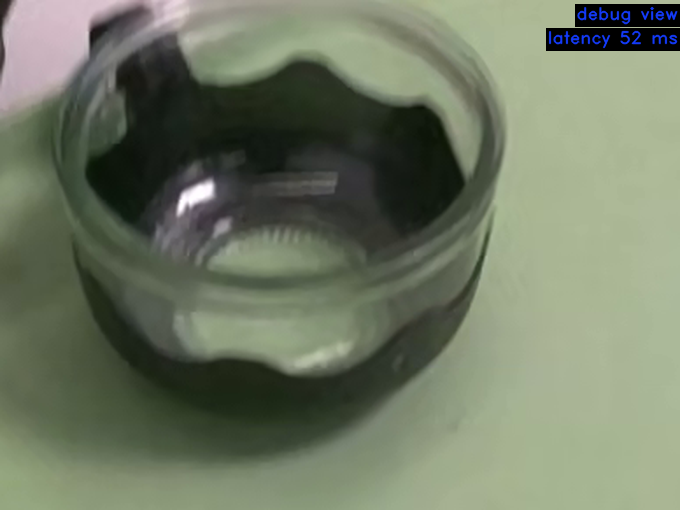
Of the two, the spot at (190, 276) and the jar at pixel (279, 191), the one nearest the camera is the spot at (190, 276).
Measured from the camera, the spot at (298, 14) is 0.212m away.
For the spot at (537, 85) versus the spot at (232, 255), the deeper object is the spot at (537, 85).
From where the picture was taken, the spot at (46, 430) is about 0.199m away.
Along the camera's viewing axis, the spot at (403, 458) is 0.198m out.
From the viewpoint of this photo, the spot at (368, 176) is 0.215m away.
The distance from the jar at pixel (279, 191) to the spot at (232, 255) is 0.015m.
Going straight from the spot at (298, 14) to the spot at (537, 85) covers 0.074m.
